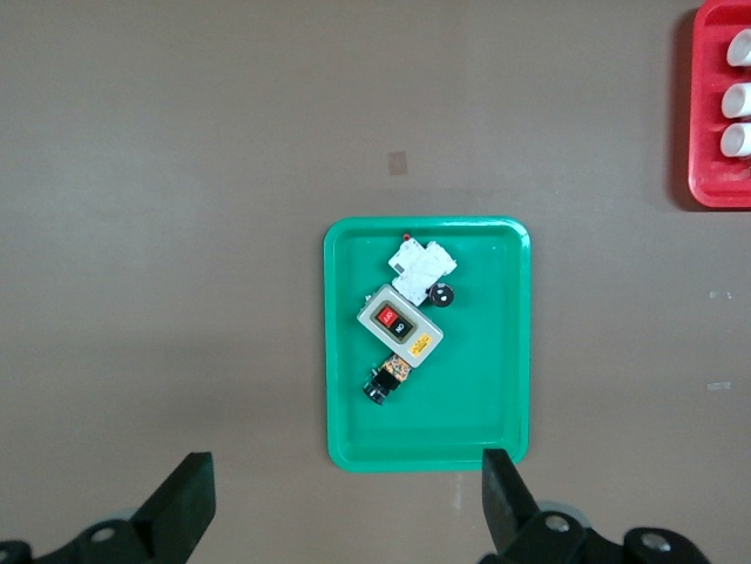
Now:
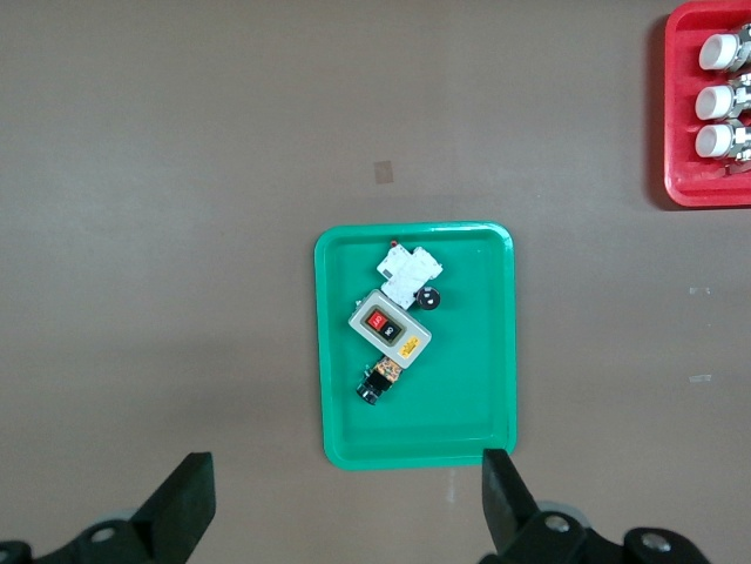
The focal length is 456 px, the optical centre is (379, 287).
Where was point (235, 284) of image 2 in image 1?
[240, 276]
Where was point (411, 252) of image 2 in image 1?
[424, 246]
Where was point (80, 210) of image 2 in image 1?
[80, 194]
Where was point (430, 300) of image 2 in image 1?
[443, 296]
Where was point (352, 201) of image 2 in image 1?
[364, 192]
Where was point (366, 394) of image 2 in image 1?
[373, 393]
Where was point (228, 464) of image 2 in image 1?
[227, 463]
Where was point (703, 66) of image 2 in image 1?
[731, 62]
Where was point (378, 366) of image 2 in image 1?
[386, 364]
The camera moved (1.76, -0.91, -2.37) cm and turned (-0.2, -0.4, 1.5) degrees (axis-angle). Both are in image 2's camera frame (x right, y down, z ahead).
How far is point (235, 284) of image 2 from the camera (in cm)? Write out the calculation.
Match in image 1: (240, 276)
Lens distortion: small
Without the rotation = (240, 276) rotated by (0.2, 0.4, -1.5) degrees = (243, 278)
Shift in x = 243 - 235 = 8 px, too small to triangulate
Depth by eye: about 62.6 cm
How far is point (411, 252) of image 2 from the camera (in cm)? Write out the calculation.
Match in image 1: (424, 246)
Lens distortion: small
Without the rotation = (424, 246) rotated by (0.2, 0.4, -1.5) degrees = (426, 243)
Shift in x = 426 - 411 = 15 px
Pixels from centre = 426 - 379 = 47 px
Depth = (focal length * move right - pixels from centre * move ahead) / shift = (456 * 1.76 - 47 * (-2.37)) / 15 = (802.56 - (-111.39)) / 15 = 913.95 / 15 = 60.9 cm
